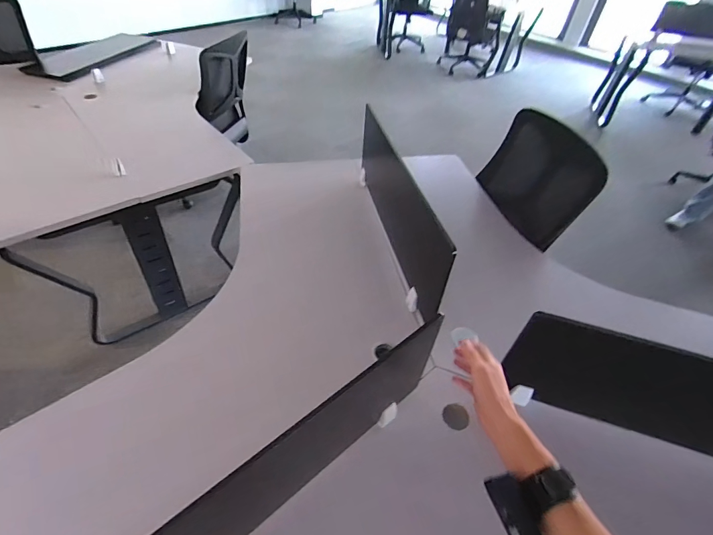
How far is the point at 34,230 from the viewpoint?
1197mm

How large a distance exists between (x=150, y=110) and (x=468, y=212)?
155.9cm

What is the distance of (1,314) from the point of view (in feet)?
5.57

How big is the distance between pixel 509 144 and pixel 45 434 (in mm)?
1651

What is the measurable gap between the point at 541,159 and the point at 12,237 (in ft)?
5.86

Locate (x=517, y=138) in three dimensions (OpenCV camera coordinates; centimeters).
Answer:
(62.2, -49.8, 148.4)

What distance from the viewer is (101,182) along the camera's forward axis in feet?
4.65

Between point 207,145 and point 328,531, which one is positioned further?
point 207,145

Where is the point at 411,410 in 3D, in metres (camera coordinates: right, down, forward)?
(0.124, 0.321, 0.858)

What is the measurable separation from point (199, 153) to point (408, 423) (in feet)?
4.44

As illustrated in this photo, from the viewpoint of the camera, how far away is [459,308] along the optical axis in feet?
6.01

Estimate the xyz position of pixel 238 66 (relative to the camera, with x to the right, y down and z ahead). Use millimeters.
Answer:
(-676, -1149, 2167)

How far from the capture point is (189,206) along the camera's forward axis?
2424 mm

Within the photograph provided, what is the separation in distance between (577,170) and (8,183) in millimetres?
1922

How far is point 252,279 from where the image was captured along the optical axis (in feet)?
3.71

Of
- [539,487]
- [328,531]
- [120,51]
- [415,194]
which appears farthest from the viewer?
[120,51]

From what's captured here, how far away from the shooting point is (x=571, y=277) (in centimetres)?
127.8

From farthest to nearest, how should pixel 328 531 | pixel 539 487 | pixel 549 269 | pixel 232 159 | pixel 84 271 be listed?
1. pixel 84 271
2. pixel 232 159
3. pixel 549 269
4. pixel 328 531
5. pixel 539 487

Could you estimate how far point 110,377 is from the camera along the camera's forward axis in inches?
30.31

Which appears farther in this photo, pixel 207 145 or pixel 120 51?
pixel 120 51

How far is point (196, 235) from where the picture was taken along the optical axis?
2.25m

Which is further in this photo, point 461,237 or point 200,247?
point 200,247

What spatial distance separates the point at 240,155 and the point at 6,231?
80.1 cm
